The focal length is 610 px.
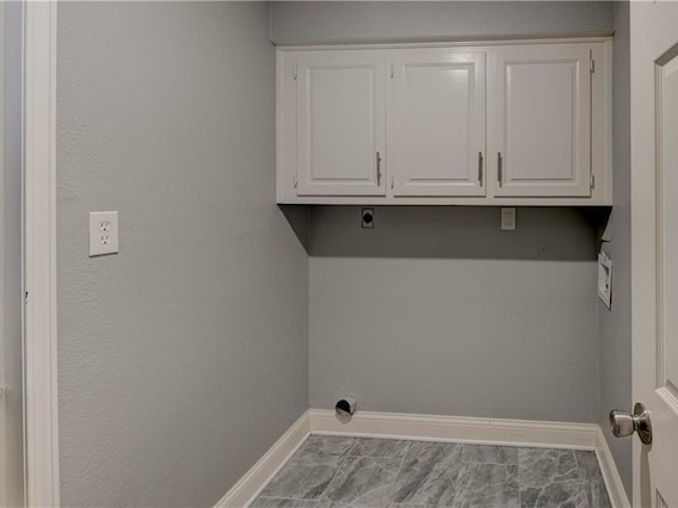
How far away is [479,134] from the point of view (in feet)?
9.38

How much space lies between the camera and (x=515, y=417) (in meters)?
3.24

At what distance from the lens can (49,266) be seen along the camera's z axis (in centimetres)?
144

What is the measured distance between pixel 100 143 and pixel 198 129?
1.89 feet

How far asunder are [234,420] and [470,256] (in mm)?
1516

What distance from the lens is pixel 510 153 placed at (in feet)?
9.32

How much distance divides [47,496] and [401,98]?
220cm

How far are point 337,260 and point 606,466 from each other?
165 cm

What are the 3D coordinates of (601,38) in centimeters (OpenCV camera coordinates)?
(118, -97, 274)

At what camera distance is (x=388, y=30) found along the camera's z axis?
9.43 ft

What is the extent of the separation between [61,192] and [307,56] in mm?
1788

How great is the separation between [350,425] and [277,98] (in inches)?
70.2

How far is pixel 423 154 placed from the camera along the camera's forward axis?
115 inches

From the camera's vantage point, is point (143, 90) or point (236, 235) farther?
point (236, 235)

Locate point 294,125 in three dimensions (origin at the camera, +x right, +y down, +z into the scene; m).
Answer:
(-0.22, -0.63, 3.02)

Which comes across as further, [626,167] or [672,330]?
[626,167]

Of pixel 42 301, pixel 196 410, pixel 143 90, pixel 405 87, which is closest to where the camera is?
pixel 42 301

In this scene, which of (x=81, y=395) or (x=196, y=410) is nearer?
(x=81, y=395)

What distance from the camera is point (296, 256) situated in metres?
3.21

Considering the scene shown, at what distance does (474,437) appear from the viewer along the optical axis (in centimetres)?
327

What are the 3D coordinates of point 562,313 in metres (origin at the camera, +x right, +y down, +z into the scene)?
(1.16, 0.31, 3.18)

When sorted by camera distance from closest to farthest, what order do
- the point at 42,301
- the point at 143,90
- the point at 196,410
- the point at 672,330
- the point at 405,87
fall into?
the point at 672,330, the point at 42,301, the point at 143,90, the point at 196,410, the point at 405,87

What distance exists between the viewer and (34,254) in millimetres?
1414
